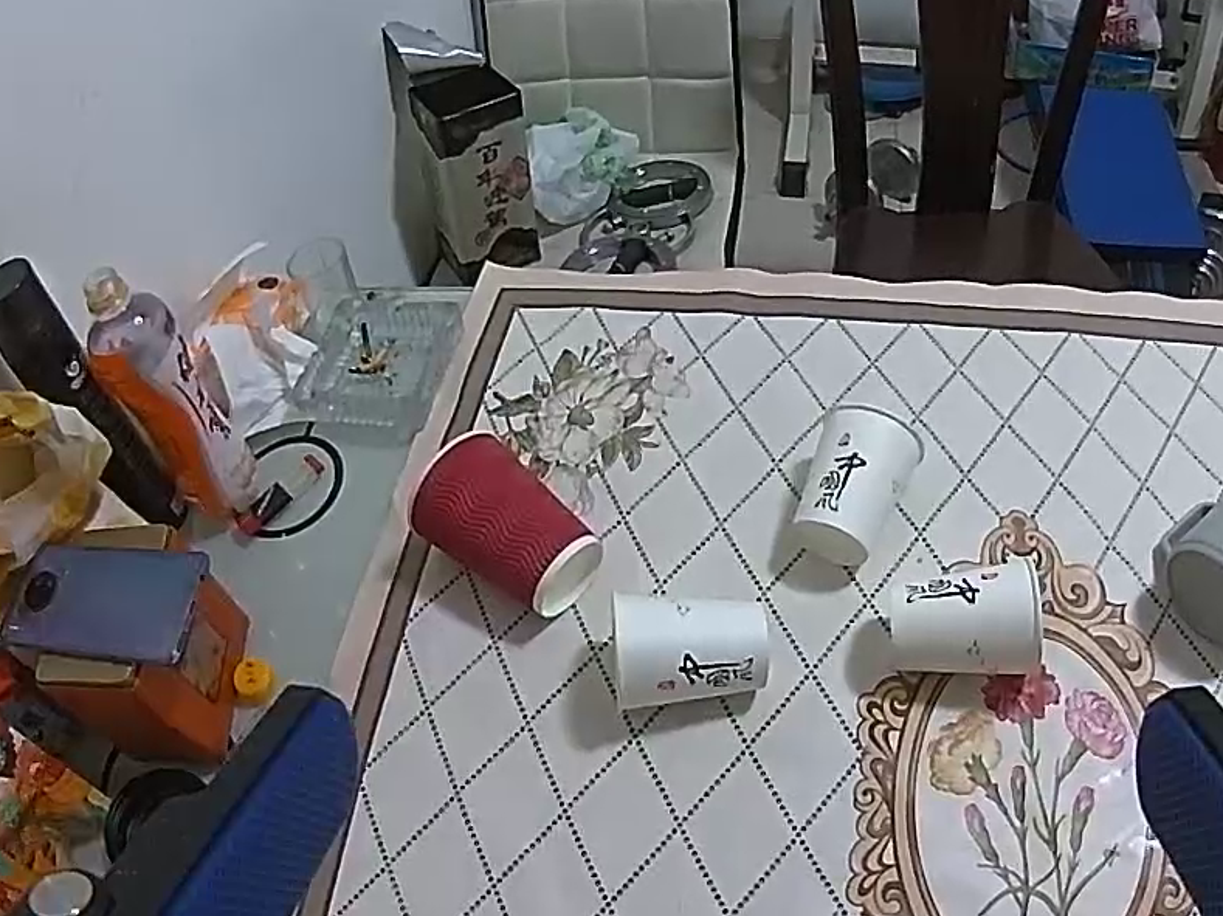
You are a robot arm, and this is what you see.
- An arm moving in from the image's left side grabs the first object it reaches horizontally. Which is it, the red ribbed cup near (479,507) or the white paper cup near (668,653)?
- The red ribbed cup
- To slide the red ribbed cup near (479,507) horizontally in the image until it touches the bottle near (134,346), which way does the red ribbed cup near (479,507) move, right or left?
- Left
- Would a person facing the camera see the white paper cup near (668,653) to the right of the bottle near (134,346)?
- No
